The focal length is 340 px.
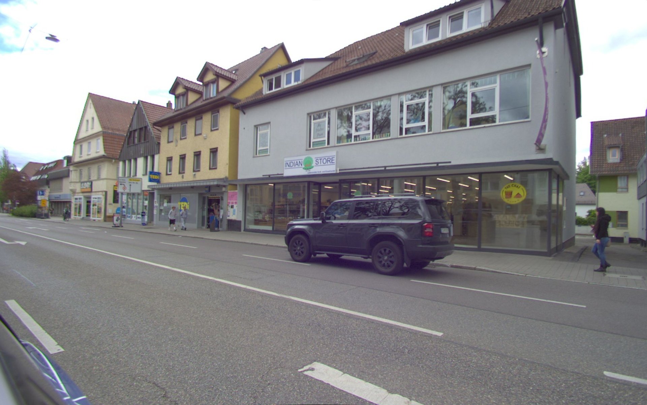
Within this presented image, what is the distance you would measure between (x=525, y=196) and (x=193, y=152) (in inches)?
880

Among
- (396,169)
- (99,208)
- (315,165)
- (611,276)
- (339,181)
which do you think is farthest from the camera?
(99,208)

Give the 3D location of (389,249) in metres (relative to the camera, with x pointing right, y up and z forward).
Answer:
(1.68, -1.09, 7.90)

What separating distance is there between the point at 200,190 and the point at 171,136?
7.04 meters

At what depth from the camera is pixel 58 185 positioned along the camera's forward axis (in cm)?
6218

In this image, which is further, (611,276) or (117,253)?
(117,253)

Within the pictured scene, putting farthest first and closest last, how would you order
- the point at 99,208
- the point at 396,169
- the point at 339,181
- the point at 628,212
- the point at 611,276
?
the point at 99,208 → the point at 628,212 → the point at 339,181 → the point at 396,169 → the point at 611,276

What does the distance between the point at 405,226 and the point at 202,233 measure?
56.4 ft

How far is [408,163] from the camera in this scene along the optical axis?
565 inches

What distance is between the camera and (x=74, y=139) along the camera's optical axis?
44623 millimetres

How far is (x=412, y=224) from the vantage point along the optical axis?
767 centimetres

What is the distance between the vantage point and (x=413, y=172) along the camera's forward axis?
1324 centimetres

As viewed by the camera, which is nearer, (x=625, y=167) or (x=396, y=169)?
(x=396, y=169)

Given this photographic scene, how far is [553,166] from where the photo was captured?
10.9 meters

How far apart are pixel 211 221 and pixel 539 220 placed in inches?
715

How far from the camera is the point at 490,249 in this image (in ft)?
23.5

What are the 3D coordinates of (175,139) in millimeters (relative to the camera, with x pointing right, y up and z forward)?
(-11871, 5031, 27985)

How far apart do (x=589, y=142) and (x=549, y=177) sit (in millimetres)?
34929

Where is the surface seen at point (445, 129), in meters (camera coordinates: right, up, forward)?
(5.16, 2.81, 13.59)

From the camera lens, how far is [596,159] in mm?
35395

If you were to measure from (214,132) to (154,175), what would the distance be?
28.1 feet

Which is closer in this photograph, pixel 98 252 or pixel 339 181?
pixel 98 252

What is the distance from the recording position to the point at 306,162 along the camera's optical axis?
1683cm
